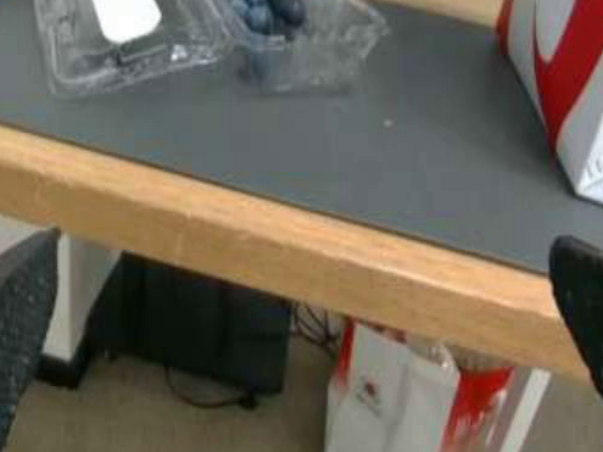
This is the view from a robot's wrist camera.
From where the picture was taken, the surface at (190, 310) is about 135 cm away.
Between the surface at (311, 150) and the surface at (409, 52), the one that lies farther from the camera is the surface at (409, 52).
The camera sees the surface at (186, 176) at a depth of 28 cm.
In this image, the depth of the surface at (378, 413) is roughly 110 cm.
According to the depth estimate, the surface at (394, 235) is 28 cm from the camera.
